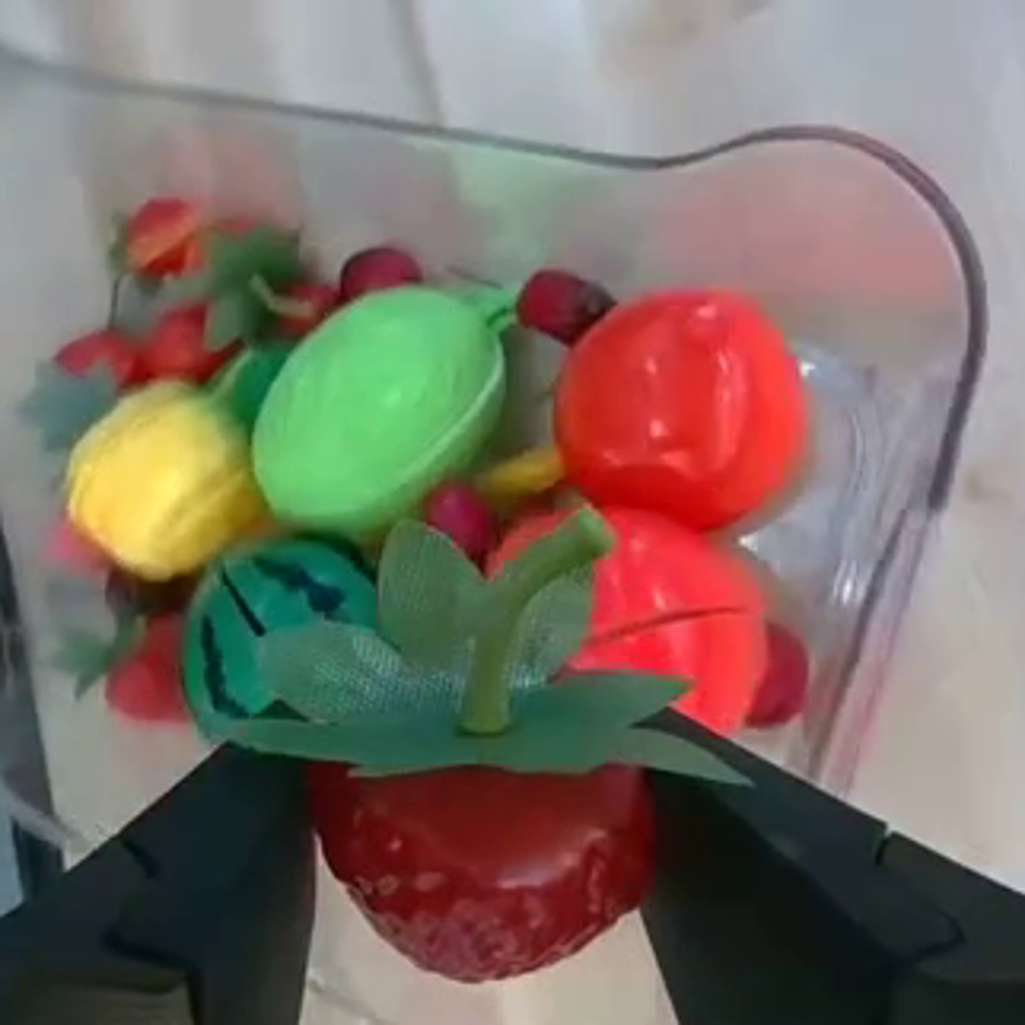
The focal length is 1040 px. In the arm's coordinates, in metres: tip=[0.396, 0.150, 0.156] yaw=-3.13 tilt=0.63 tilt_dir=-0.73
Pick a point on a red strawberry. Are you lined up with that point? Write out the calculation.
Red strawberry: at (479, 857)
Where the gripper would land if lowered vertically: (495, 743)
Error right in the picture ≈ 0.007 m
Error up in the picture ≈ -0.007 m
Picture right, in the arm's axes = (cos(yaw), sin(yaw)) = (cos(-3.13), sin(-3.13)) = (-1.000, -0.012)
Picture up, in the arm's axes = (-sin(yaw), cos(yaw)) = (0.012, -1.000)
Move = error right · picture right + error up · picture up = 0.007 · (-1.000, -0.012) + (-0.007) · (0.012, -1.000) = (-0.007, 0.007) m
Target = tip + move = (0.396, 0.150) + (-0.007, 0.007) = (0.389, 0.157) m
Length of the move = √((-0.007)² + 0.007²) = 0.010 m
Lined up (within 0.02 m)? 0.010 < 0.02, so yes
